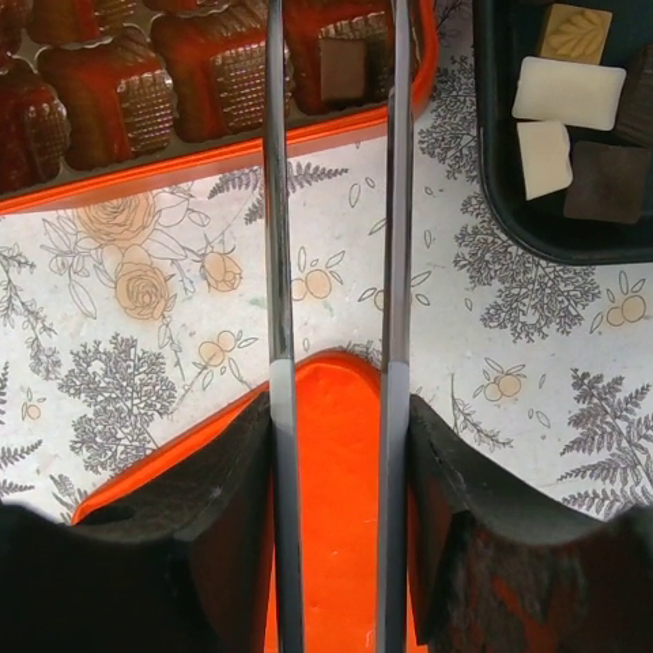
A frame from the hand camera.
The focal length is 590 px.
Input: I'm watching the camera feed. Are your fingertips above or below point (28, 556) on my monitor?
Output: above
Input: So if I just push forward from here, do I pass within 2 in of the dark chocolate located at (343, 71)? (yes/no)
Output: yes
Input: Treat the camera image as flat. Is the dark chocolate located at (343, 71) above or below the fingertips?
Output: above
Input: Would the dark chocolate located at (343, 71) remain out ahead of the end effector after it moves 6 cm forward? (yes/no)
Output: yes
